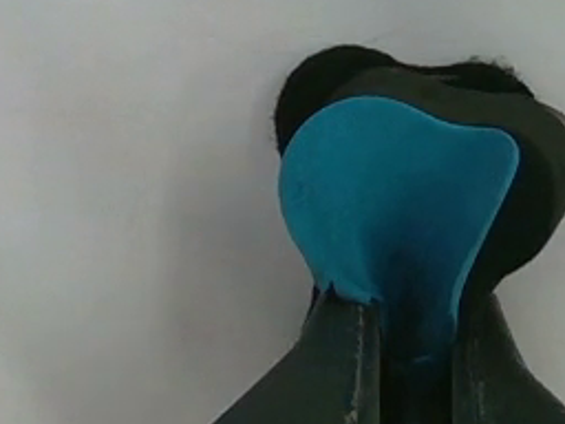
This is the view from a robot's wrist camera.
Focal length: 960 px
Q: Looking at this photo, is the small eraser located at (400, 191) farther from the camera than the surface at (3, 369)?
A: no
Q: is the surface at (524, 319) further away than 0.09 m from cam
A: yes
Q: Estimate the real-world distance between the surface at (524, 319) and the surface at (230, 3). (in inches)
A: Around 2.8 in, point to point.
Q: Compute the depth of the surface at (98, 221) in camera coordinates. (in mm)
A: It's about 152 mm away.
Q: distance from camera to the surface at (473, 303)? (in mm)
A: Approximately 123 mm.
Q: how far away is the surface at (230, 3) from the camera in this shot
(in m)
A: Roughly 0.130 m.
